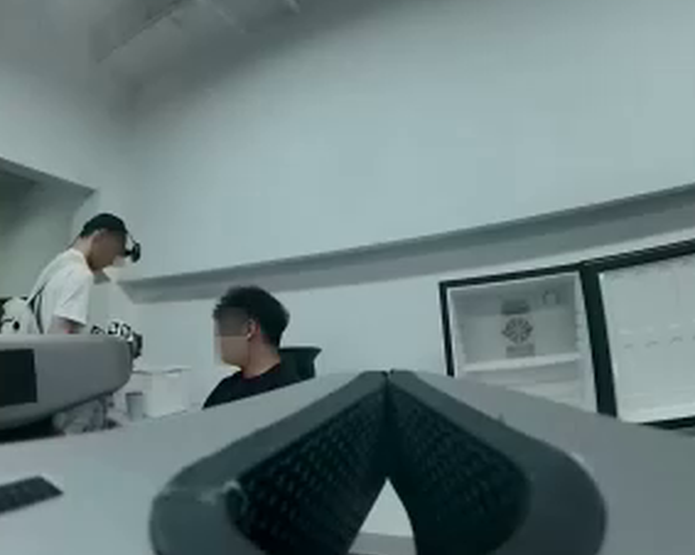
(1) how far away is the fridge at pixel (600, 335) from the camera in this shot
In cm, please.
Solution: 81.9 cm
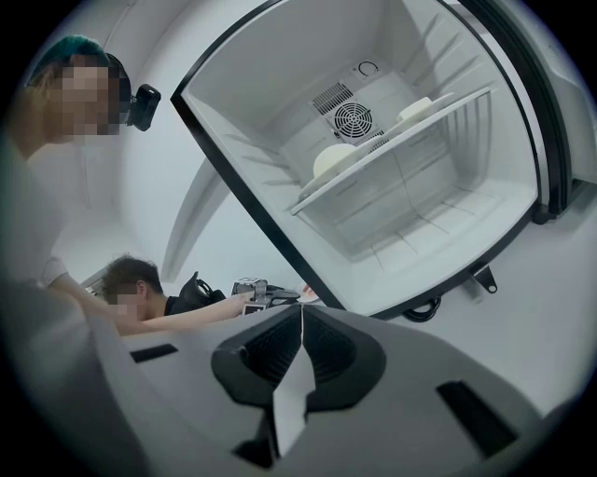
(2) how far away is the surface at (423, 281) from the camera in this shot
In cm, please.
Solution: 15.1 cm
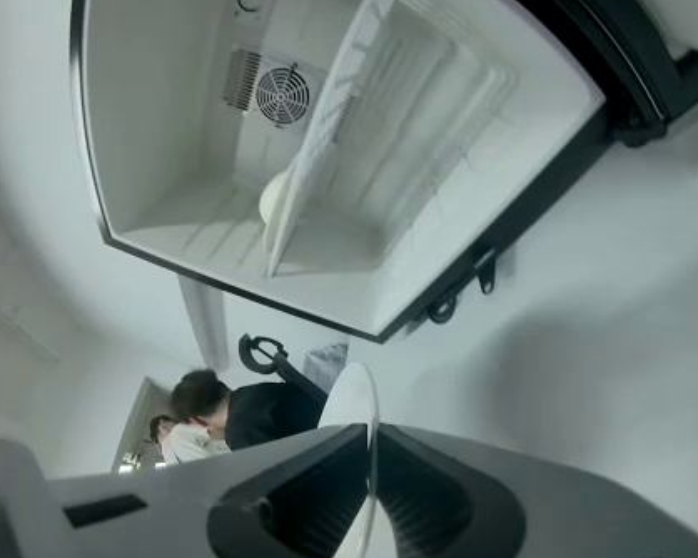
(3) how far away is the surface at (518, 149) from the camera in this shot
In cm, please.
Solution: 19.3 cm
